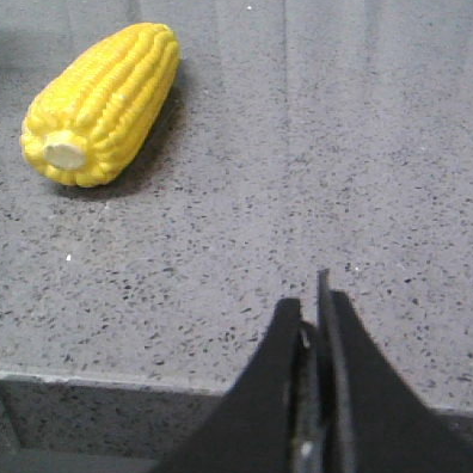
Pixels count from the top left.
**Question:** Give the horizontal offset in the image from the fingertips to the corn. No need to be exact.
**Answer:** Left 0.10 m

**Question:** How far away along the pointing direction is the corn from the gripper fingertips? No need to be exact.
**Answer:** 0.15 m

